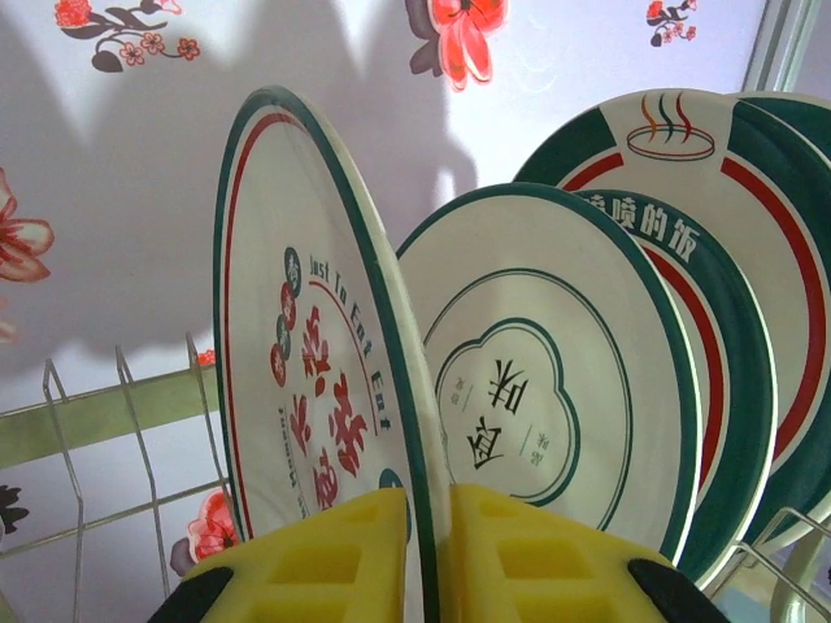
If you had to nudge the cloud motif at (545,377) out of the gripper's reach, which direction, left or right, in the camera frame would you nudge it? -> Right.
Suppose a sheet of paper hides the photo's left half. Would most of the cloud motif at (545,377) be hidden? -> No.
